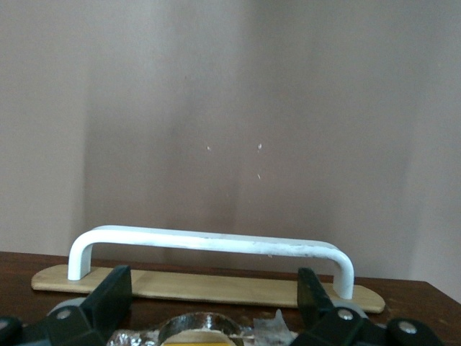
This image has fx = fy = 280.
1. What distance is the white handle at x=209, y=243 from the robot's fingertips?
1 inch in a straight line.
